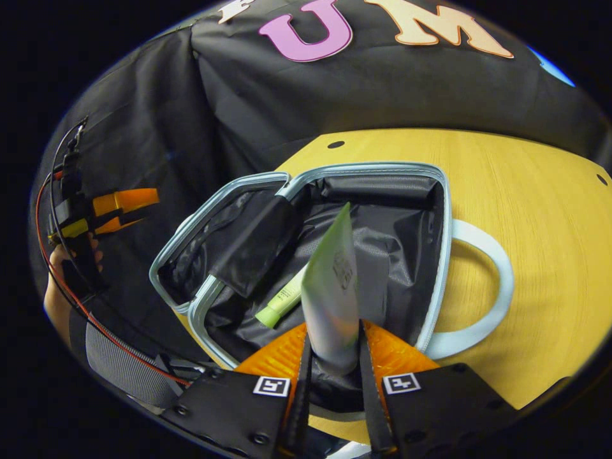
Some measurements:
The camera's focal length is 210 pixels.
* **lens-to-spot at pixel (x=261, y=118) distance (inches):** 25.4
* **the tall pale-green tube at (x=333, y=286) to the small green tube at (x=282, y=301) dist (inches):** 6.2
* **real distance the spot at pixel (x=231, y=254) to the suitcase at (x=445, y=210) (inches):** 9.9
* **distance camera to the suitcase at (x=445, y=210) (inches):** 6.6
